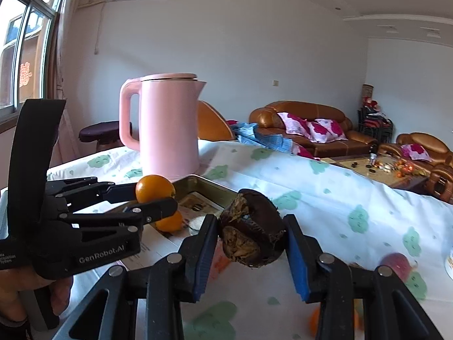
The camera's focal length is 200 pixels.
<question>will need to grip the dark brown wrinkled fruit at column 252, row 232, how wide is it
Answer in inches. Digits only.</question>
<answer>1.5</answer>
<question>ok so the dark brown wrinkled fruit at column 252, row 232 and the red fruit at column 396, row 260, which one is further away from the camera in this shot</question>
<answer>red fruit</answer>
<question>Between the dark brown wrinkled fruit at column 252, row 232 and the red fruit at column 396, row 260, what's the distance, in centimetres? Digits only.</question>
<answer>20.7</answer>
